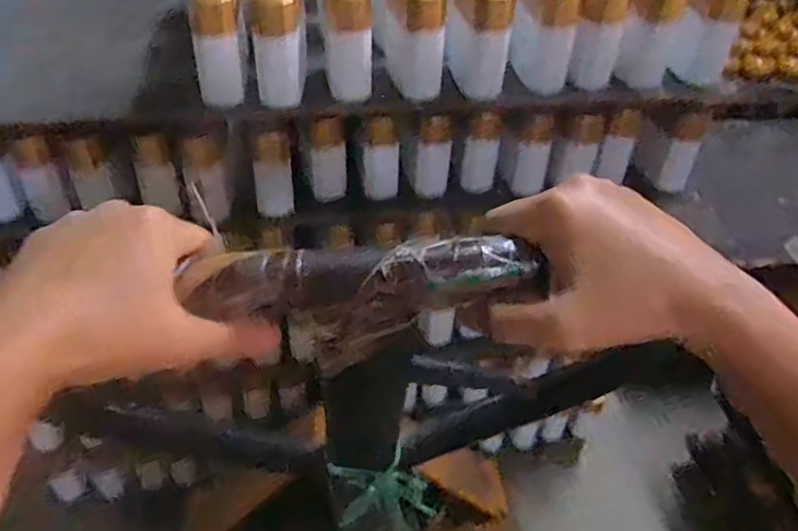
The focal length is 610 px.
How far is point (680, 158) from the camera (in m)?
0.877
